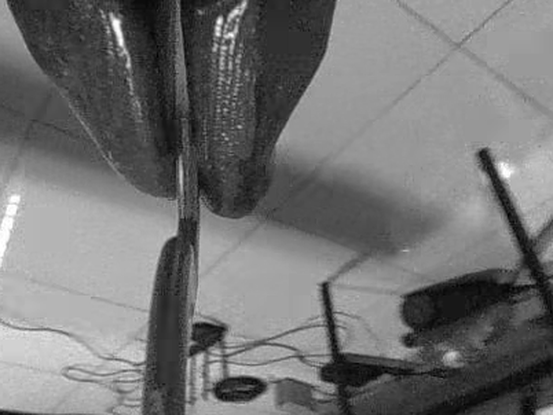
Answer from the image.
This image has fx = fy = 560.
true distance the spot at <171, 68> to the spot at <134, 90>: 0.2 inches.
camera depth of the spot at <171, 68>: 2.6 inches.
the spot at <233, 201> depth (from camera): 3.5 inches.
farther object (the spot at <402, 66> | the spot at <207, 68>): The spot at <402, 66>.
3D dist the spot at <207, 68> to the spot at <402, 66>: 39.6 inches.
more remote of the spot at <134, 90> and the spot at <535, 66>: The spot at <535, 66>.
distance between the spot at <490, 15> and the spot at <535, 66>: 6.2 inches.
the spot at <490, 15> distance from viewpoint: 37.7 inches.
